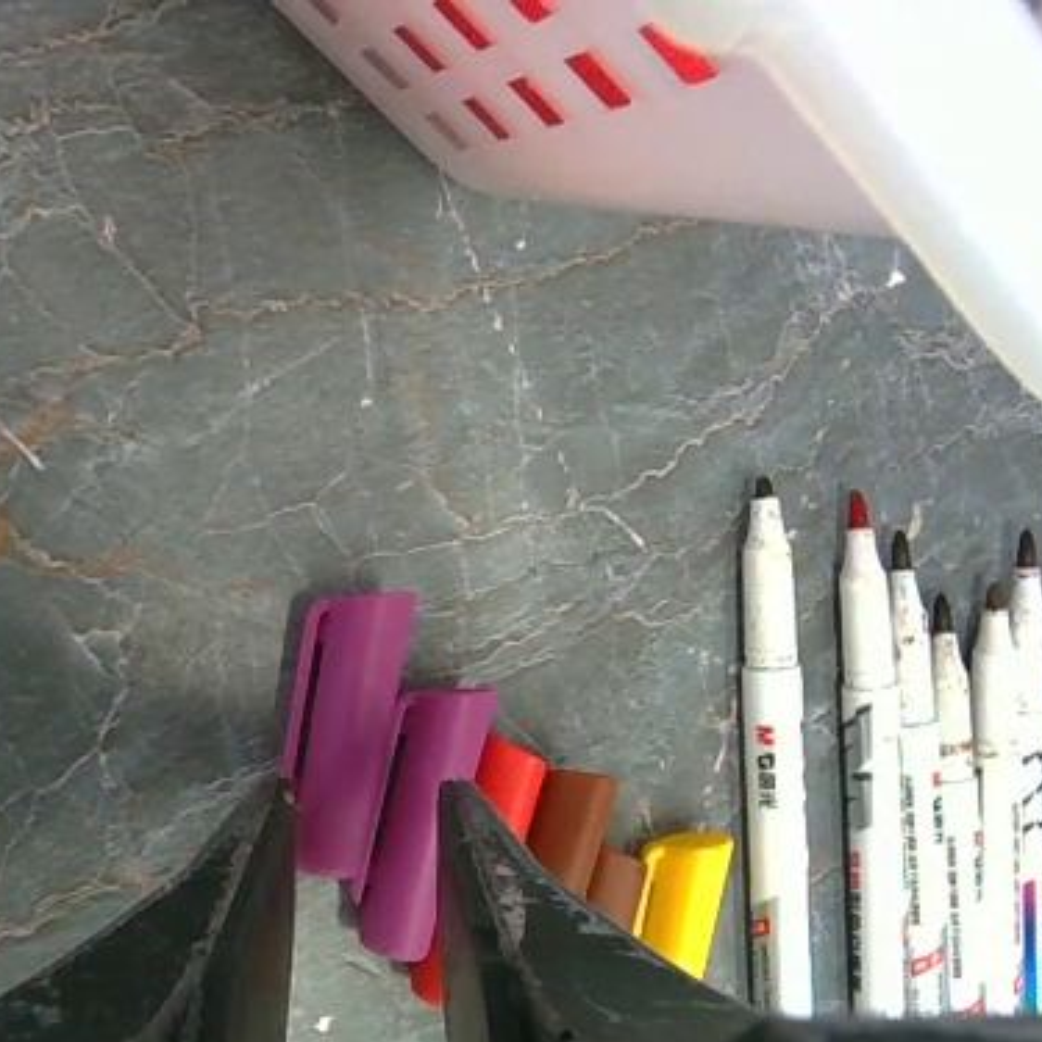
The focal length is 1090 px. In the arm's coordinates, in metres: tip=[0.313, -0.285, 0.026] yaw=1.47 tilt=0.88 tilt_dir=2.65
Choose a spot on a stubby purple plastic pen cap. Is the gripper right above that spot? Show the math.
Stubby purple plastic pen cap: at (354, 637)
Where the gripper would land: (349, 798)
Error right in the image ≈ 0.001 m
Error up in the image ≈ 0.023 m
Image right, in the arm's axes = (cos(yaw), sin(yaw)) = (cos(1.47), sin(1.47)) = (0.101, 0.995)
Image up, in the arm's axes = (-sin(yaw), cos(yaw)) = (-0.995, 0.101)
Move = error right * image right + error up * image up = 0.001 * (0.101, 0.995) + 0.023 * (-0.995, 0.101) = (-0.023, 0.003) m
Target = tip + move = (0.313, -0.285) + (-0.023, 0.003) = (0.290, -0.282) m
Length of the move = sqrt((-0.023)^2 + 0.003^2) = 0.023 m
Lined up (within 0.02 m)? 0.023 >= 0.02, so no
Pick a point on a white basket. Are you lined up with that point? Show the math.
White basket: at (935, 123)
Where the gripper would land: (349, 798)
Error right in the image ≈ -0.007 m (as if seen from straight overhead; perspective puts the point's pixel right of the landing spot)
Error up in the image ≈ 0.056 m
Image right, in the arm's axes = (cos(yaw), sin(yaw)) = (cos(1.47), sin(1.47)) = (0.101, 0.995)
Image up, in the arm's axes = (-sin(yaw), cos(yaw)) = (-0.995, 0.101)
Move = error right * image right + error up * image up = -0.007 * (0.101, 0.995) + 0.056 * (-0.995, 0.101) = (-0.056, -0.001) m
Target = tip + move = (0.313, -0.285) + (-0.056, -0.001) = (0.257, -0.286) m
Length of the move = sqrt((-0.056)^2 + (-0.001)^2) = 0.056 m
Lined up (within 0.02 m)? 0.056 >= 0.02, so no
